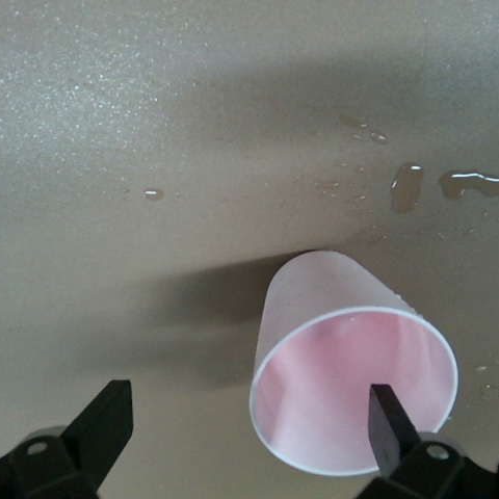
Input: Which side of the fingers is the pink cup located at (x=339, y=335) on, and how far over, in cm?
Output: 4.6 cm right or so.
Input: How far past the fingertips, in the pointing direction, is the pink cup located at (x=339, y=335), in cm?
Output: Roughly 6.5 cm.
